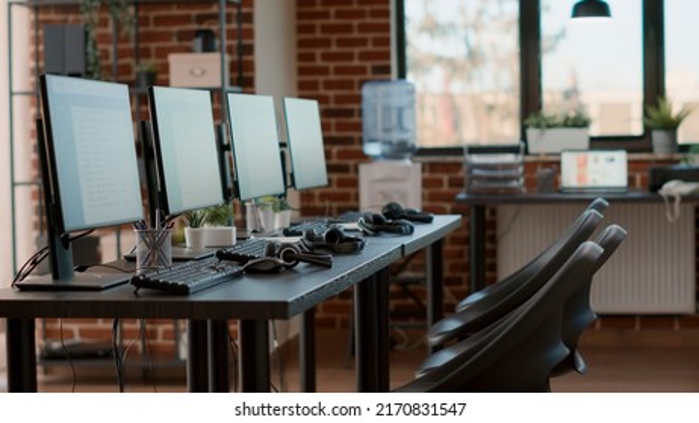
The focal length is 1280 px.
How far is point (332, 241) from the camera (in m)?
3.223
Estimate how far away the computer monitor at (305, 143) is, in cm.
478.9
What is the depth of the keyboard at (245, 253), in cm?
297.5
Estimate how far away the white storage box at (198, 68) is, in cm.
557.4
